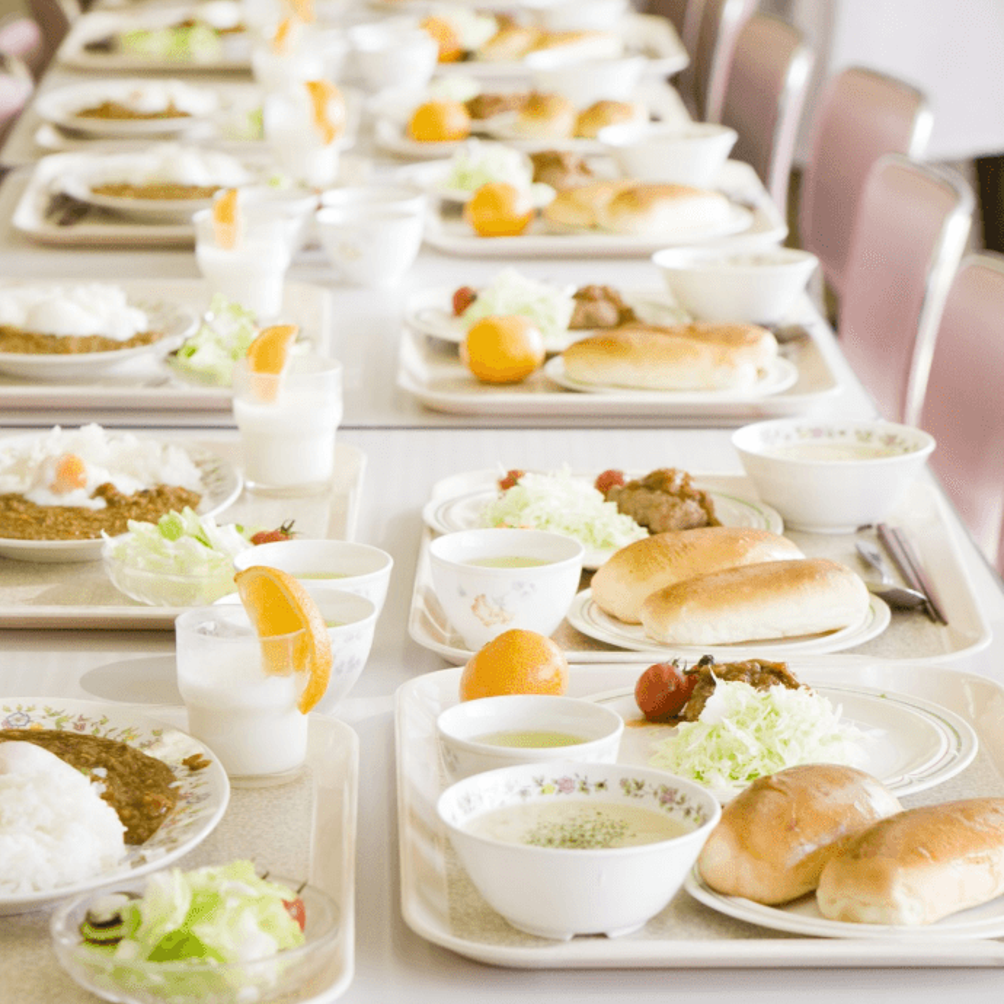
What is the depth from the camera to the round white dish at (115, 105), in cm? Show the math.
Opposite edges: (35, 106), (216, 106)
Physical span across the line of sight ≈ 34.5 cm
Apparent span = 216 - 35 = 181 px
Focal length ≈ 1770 px
Depth = focal length * physical span / apparent span = 1770 * 34.5 / 181 = 337.4 cm
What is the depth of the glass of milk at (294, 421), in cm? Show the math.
Opposite edges: (292, 356), (291, 487)
Physical span across the line of sight ≈ 12.9 cm
Apparent span = sqrt((292 - 291)^2 + (487 - 356)^2) = 131 px
Depth = focal length * physical span / apparent span = 1770 * 12.9 / 131 = 174.3 cm
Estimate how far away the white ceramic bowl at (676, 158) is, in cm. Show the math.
Opposite edges: (597, 139), (730, 151)
Physical span across the line of sight ≈ 21.3 cm
Apparent span = sqrt((730 - 597)^2 + (151 - 139)^2) = 134 px
Depth = focal length * physical span / apparent span = 1770 * 21.3 / 134 = 281.4 cm
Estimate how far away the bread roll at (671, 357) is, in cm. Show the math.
Opposite edges: (562, 355), (776, 355)
Physical span across the line of sight ≈ 23.9 cm
Apparent span = 776 - 562 = 214 px
Depth = focal length * physical span / apparent span = 1770 * 23.9 / 214 = 197.7 cm
